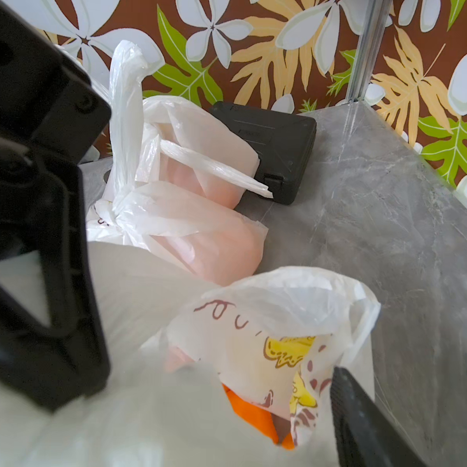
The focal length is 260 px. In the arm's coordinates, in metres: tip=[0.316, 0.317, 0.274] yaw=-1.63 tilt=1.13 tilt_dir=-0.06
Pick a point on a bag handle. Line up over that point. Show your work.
Bag handle: at (191, 158)
Where the gripper would land: (263, 430)
Offset right in the picture ≈ -0.092 m
Offset up in the picture ≈ 0.254 m
Picture right, in the arm's axes = (cos(yaw), sin(yaw)) = (cos(-1.63), sin(-1.63)) = (-0.059, -0.998)
Picture up, in the arm's axes = (-sin(yaw), cos(yaw)) = (0.998, -0.059)
Move = offset right × picture right + offset up × picture up = -0.092 × (-0.059, -0.998) + 0.254 × (0.998, -0.059) = (0.259, 0.077) m
Goal = tip + move = (0.316, 0.317) + (0.259, 0.077) = (0.575, 0.394) m
Distance to move = √(0.259² + 0.077²) = 0.270 m
Lined up before moving (within 0.02 m)? 0.270 ≥ 0.02, so no
